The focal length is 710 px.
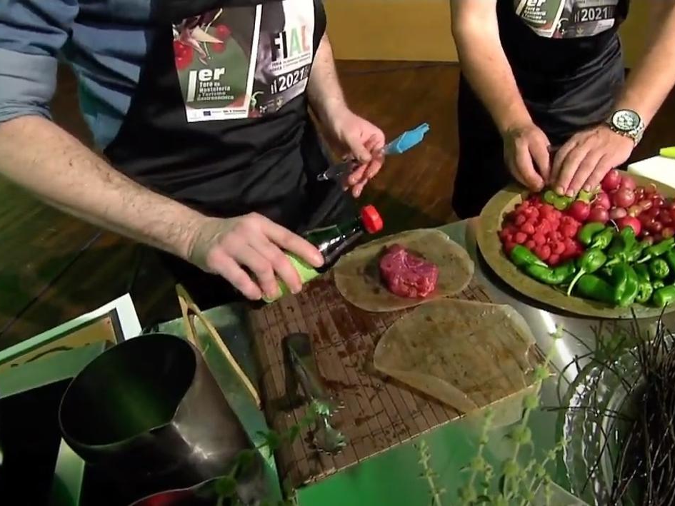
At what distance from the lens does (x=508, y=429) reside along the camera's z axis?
79 centimetres

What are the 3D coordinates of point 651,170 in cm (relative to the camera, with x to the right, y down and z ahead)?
(52, -14, 115)

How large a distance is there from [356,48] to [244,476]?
3100mm

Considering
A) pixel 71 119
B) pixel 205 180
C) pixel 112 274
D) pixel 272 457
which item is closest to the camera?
pixel 272 457

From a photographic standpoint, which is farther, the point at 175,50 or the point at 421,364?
the point at 175,50

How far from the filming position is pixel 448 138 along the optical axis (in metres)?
2.87

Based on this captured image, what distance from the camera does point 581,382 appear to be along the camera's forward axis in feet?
2.64

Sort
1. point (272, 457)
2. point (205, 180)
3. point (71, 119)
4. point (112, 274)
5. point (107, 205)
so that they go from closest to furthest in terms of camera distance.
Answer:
point (272, 457)
point (107, 205)
point (205, 180)
point (112, 274)
point (71, 119)

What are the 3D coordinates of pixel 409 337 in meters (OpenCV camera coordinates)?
(0.09, 0.11, 0.91)

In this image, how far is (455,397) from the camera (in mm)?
819

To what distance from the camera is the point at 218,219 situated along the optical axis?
3.00ft

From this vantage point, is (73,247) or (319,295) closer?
(319,295)

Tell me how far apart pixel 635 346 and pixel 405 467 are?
0.32 metres

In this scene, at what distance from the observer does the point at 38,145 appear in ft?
3.00

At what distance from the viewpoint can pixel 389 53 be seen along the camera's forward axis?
135 inches

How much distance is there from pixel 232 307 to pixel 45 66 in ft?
1.33

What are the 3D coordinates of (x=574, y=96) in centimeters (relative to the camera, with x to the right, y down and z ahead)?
(50, -33, 147)

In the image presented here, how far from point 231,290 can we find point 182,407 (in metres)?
0.66

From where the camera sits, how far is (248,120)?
115 cm

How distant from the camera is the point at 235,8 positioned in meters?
1.03

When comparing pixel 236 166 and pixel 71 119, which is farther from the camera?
pixel 71 119

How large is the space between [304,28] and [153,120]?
0.93ft

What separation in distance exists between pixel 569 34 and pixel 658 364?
800 millimetres
